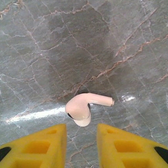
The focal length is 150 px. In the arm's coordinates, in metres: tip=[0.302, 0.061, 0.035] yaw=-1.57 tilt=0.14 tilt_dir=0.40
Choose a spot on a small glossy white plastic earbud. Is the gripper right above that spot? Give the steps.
Small glossy white plastic earbud: pixel (80, 108)
Where the gripper would land: (82, 121)
Gap right in the image ≈ -0.002 m
Gap up in the image ≈ 0.009 m
Image right, in the arm's axes = (cos(yaw), sin(yaw)) = (cos(-1.57), sin(-1.57)) = (0.001, -1.000)
Image up, in the arm's axes = (-sin(yaw), cos(yaw)) = (1.000, 0.001)
Move = gap right * image right + gap up * image up = -0.002 * (0.001, -1.000) + 0.009 * (1.000, 0.001) = (0.009, 0.002) m
New position = tip + move = (0.302, 0.061) + (0.009, 0.002) = (0.311, 0.063) m
Distance to move = sqrt(0.009^2 + 0.002^2) = 0.009 m
Lined up (within 0.02 m)? 0.009 < 0.02, so yes
